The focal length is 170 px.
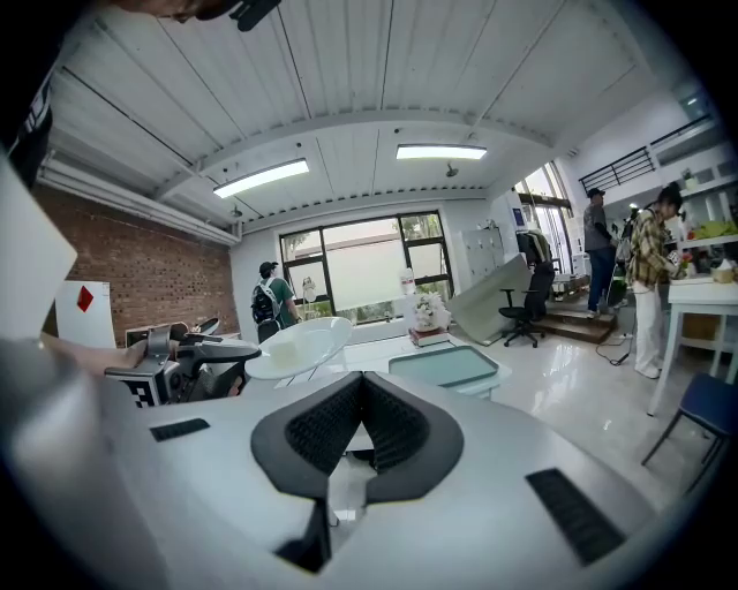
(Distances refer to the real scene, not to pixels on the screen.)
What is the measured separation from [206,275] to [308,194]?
8.036 ft

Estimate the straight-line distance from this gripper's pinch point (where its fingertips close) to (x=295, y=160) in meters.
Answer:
2.15

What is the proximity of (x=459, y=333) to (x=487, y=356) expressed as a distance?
2655 millimetres

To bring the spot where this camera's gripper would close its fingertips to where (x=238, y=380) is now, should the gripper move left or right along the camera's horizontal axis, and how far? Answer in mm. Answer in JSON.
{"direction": "left", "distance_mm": 176}

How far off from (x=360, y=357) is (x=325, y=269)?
118.29 inches

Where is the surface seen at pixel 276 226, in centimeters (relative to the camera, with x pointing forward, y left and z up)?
(330.1, 193.0, 131.4)

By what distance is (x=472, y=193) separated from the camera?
323.2 centimetres

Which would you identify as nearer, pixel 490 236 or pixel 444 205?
pixel 490 236

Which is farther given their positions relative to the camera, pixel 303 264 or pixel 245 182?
pixel 303 264

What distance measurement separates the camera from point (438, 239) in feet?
11.73

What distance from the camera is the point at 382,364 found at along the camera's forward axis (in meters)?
0.68

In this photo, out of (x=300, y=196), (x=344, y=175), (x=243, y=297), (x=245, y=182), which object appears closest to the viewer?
(x=245, y=182)

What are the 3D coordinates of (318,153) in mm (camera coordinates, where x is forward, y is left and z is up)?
(1859, 629, 1736)

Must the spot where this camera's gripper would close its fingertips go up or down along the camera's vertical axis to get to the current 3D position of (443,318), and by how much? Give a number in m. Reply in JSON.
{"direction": "down", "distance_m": 0.143}

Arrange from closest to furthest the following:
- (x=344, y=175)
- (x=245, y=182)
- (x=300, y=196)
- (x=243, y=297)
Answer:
1. (x=245, y=182)
2. (x=344, y=175)
3. (x=300, y=196)
4. (x=243, y=297)

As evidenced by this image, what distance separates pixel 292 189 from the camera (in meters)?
2.53

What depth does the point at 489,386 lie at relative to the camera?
0.39 m

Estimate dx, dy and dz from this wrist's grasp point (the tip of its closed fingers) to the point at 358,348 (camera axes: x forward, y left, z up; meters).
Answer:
(0.823, 0.047, -0.279)

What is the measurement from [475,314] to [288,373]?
2.97 m

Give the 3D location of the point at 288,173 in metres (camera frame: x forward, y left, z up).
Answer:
(1.673, 0.902, 1.320)

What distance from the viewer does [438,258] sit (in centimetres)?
360.7

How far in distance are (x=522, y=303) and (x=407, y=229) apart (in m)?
2.62

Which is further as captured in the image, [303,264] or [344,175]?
[303,264]

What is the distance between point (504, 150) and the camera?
1858 mm

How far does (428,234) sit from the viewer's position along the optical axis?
3590mm

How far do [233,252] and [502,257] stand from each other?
562.5cm

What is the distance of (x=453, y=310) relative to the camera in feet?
8.63
